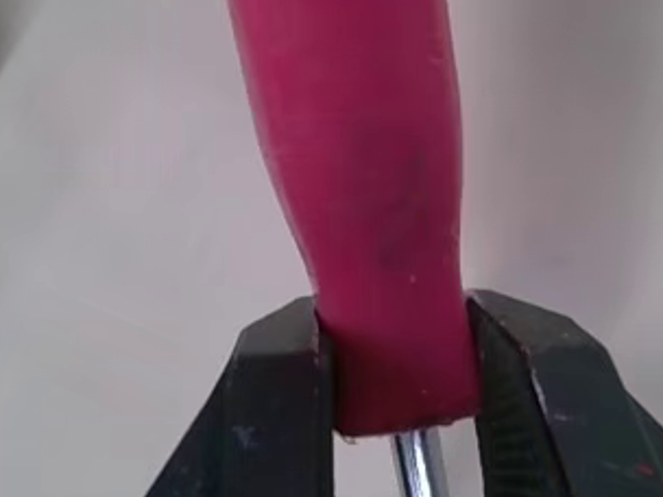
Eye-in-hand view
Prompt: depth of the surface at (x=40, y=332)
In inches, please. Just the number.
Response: 5.3

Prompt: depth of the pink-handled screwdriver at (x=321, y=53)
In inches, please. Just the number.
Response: 3.0

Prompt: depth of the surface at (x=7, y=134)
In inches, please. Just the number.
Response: 5.3

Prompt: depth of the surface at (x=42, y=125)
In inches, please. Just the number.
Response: 5.2

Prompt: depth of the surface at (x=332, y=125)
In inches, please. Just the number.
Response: 3.1

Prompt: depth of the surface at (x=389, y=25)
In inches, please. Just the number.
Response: 3.0

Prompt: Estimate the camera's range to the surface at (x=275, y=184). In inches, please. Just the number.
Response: 3.3

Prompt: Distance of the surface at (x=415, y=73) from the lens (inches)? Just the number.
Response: 3.1

